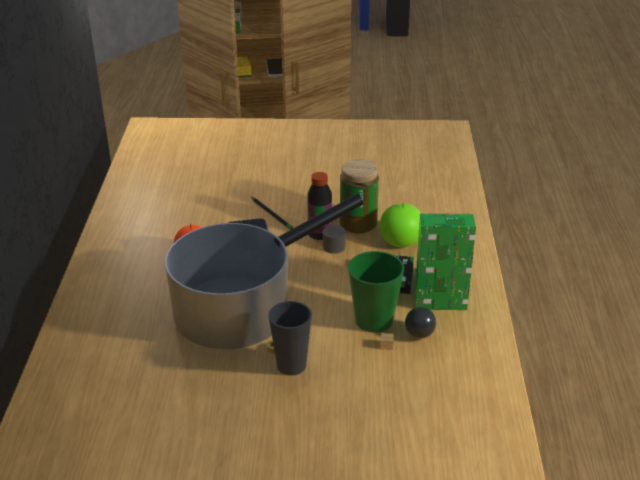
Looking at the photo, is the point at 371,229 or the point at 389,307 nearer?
the point at 389,307

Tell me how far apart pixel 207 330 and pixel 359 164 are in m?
0.46

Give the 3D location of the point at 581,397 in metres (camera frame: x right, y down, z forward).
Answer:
(0.697, 0.420, 2.491)

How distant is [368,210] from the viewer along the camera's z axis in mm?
1757

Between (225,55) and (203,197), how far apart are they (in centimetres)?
124.1

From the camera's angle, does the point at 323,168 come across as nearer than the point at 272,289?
No

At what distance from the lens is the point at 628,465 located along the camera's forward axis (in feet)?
7.54

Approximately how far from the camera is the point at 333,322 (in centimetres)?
157.2

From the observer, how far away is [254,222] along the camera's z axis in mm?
1808

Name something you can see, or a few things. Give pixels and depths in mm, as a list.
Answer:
- pot (233, 271): 1666 mm
- cup (375, 296): 1493 mm

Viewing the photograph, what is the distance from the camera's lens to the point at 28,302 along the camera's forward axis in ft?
5.56

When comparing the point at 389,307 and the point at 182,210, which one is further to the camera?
the point at 182,210

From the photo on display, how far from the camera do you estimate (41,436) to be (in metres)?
1.36

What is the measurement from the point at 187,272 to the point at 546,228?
1827mm

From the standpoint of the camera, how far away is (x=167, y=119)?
2.18 m

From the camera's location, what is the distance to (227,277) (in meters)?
1.67

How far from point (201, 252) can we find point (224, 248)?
4.1 centimetres

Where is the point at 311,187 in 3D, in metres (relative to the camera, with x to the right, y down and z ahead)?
(-0.016, -0.097, 1.726)
